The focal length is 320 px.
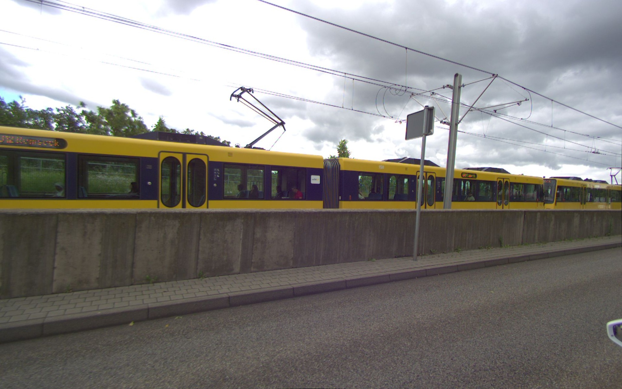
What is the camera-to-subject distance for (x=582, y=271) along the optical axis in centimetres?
701

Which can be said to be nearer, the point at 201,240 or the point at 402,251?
the point at 201,240

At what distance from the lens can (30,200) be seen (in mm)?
7987

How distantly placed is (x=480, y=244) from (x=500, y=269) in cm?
206

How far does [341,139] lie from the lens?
92.6 ft

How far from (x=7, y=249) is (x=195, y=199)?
8.50 metres

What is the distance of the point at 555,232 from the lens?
11261 mm

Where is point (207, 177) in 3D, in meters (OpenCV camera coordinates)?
(-3.37, -0.59, 10.13)

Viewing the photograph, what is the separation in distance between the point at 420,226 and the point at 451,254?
3.26 ft

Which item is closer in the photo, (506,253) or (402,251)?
(402,251)

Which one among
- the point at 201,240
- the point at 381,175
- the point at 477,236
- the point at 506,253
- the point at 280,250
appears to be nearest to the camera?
the point at 201,240

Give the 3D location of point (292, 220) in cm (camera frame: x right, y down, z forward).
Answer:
(-39, 42, 593)

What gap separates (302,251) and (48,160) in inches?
364

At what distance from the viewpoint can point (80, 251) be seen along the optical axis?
4.32 metres

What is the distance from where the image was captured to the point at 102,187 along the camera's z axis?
355 inches

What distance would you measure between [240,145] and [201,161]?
7.37 ft

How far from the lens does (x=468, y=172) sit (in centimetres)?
1781

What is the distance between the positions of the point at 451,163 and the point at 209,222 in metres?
13.2

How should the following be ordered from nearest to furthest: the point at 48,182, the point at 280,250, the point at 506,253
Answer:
the point at 280,250, the point at 506,253, the point at 48,182

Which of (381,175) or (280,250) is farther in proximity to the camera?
(381,175)

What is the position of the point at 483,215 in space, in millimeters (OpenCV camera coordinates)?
(4787, 498, 8973)

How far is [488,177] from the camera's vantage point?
18.9 meters

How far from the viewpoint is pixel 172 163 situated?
9629 mm
